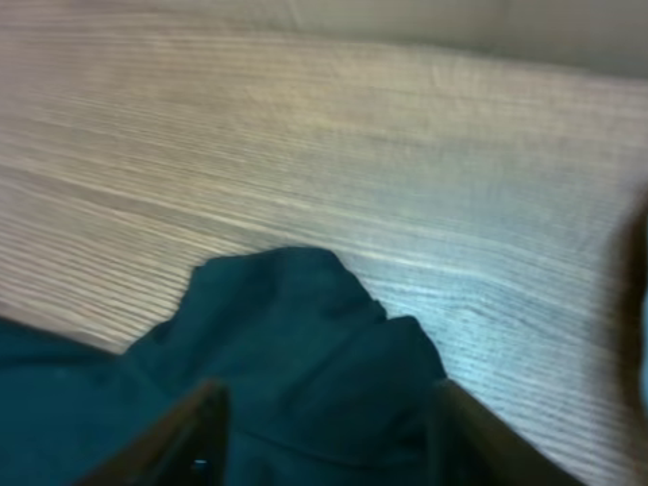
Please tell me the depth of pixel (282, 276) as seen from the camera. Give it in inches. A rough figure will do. 10 in from the camera.
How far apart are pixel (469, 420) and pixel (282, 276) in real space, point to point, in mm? About 190 mm, straight-line.
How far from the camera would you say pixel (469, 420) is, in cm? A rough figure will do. The depth is 7 cm.
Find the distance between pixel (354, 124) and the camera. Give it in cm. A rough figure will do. It's about 29 cm away.
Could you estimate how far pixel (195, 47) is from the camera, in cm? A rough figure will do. Approximately 34 cm.
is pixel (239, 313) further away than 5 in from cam yes
